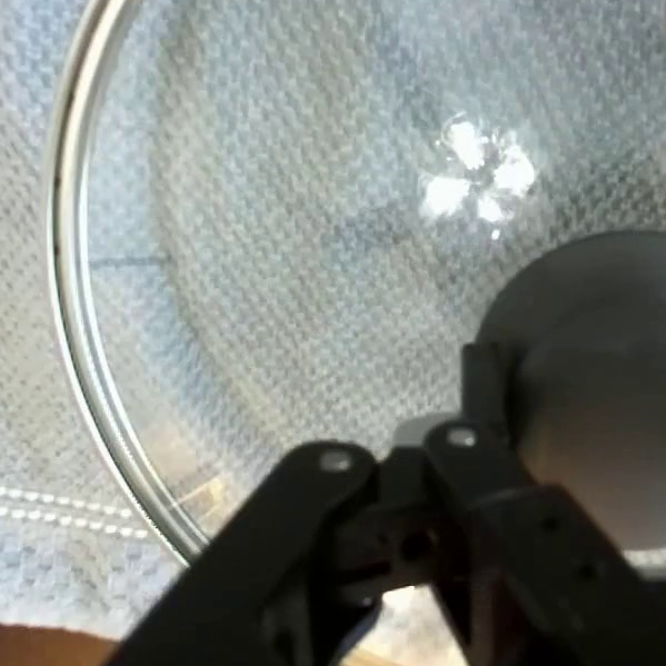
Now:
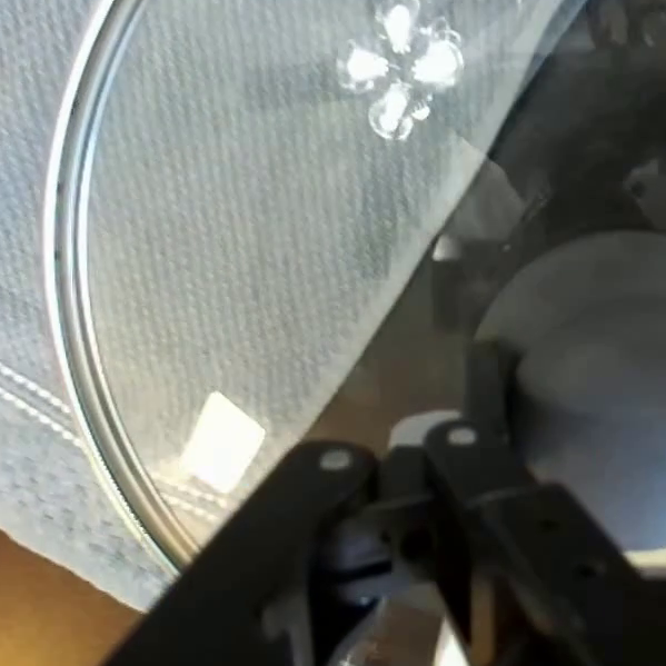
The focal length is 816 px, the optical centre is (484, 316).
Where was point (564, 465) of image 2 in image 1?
moved
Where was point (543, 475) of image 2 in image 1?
moved
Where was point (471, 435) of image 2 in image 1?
on the gripper
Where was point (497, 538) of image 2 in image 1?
on the gripper
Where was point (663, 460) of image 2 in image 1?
moved
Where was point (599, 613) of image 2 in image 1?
on the gripper
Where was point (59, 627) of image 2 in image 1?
out of view
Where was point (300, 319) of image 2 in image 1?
out of view
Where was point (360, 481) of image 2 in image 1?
on the gripper
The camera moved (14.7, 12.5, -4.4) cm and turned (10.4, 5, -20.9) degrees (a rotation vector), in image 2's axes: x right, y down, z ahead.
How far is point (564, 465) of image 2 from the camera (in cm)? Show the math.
Match in image 1: it moved, so can't triangulate
Depth: about 14.7 cm
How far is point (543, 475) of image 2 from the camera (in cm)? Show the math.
Match in image 1: it moved, so can't triangulate
Depth: about 14.9 cm
